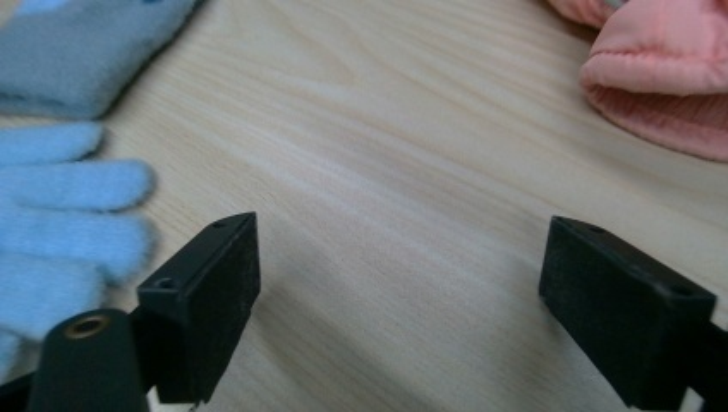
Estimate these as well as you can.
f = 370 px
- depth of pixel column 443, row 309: 4 in
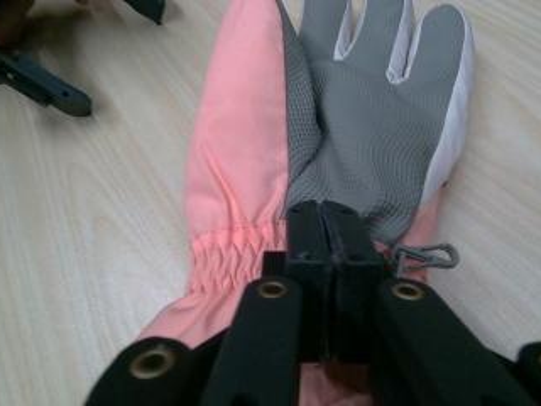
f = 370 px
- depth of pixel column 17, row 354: 6 in
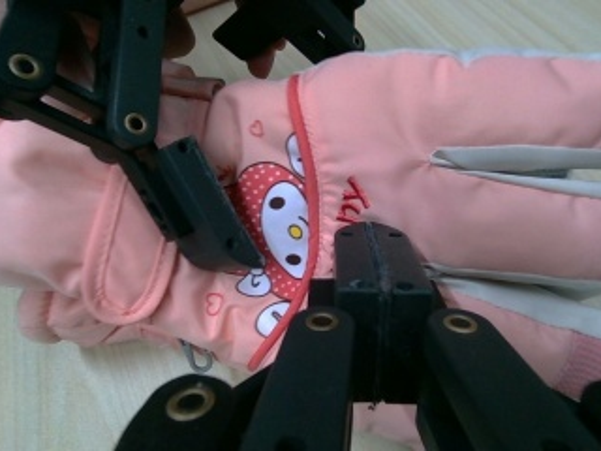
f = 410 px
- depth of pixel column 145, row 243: 5 in
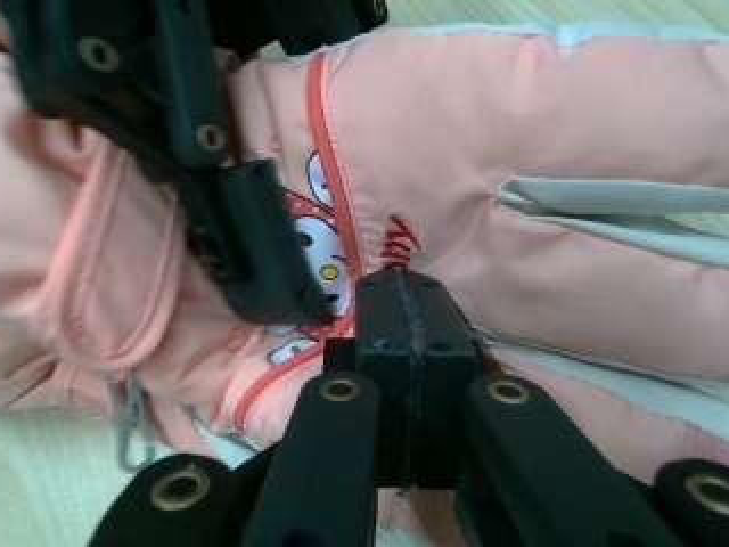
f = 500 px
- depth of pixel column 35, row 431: 6 in
